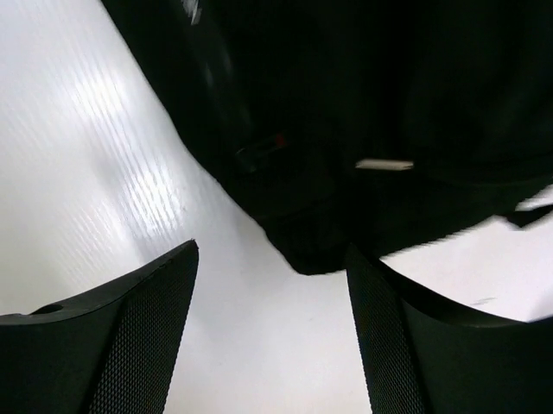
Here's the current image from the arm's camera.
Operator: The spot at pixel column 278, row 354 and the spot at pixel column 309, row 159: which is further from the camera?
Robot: The spot at pixel column 278, row 354
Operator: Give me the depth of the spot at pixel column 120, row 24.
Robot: 4.8 inches
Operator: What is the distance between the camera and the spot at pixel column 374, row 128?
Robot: 5.9 inches
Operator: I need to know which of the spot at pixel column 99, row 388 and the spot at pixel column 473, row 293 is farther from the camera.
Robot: The spot at pixel column 473, row 293
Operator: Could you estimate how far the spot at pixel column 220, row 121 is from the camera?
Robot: 5.6 inches
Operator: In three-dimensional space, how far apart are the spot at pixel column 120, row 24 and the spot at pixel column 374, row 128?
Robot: 4.3 inches
